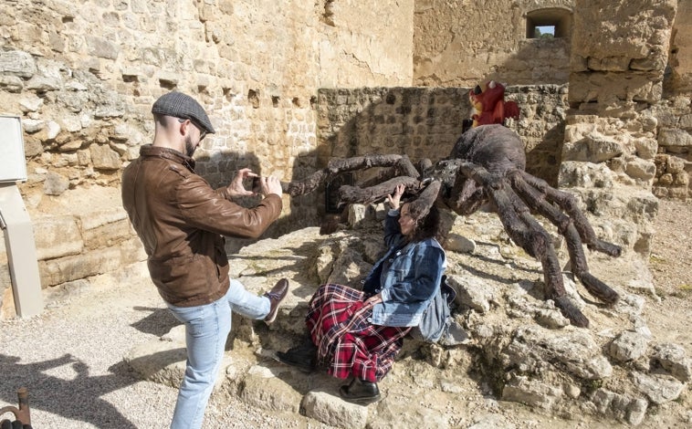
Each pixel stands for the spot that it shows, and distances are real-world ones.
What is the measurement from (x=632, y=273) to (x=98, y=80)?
5695 mm

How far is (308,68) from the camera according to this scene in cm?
909

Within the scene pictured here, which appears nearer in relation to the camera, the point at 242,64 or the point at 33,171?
the point at 33,171

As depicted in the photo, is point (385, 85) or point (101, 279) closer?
point (101, 279)

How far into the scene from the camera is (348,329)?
279 centimetres

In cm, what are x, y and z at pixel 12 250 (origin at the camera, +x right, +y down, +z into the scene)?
(-296, 32, 428)

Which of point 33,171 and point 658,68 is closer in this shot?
point 33,171

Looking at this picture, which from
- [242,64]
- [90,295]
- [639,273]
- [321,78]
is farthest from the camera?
[321,78]

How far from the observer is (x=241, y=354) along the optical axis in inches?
135

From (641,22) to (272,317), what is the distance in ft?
19.7

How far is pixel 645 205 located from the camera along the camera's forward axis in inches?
194

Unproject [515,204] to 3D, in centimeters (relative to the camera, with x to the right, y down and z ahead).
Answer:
(114, -7, 326)

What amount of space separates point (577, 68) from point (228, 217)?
612cm

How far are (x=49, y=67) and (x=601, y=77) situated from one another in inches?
260

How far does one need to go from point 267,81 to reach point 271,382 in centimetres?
610

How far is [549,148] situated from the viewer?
7.70 m

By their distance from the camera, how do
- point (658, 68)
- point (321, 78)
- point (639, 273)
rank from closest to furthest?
point (639, 273) → point (658, 68) → point (321, 78)

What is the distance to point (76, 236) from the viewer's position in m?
4.91

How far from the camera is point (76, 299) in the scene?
489cm

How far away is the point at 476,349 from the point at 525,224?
861 mm

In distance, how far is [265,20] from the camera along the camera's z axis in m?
7.90

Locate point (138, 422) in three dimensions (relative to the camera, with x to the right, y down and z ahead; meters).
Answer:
(-1.23, 1.23, 2.85)

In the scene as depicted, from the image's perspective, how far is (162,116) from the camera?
2.17 m
